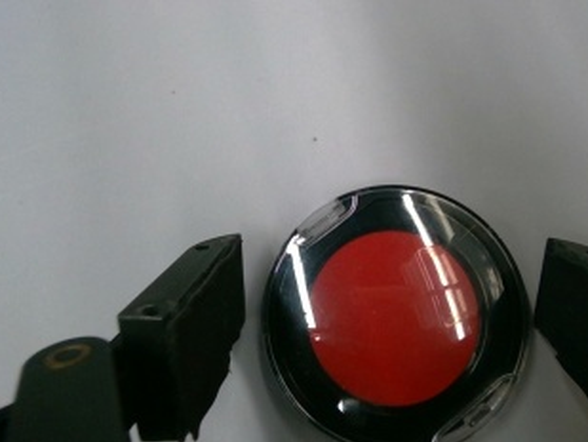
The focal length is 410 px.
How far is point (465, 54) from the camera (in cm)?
11.9
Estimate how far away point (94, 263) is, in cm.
10.6
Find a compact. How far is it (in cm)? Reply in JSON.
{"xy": [396, 317], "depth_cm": 9.5}
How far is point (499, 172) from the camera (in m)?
0.111
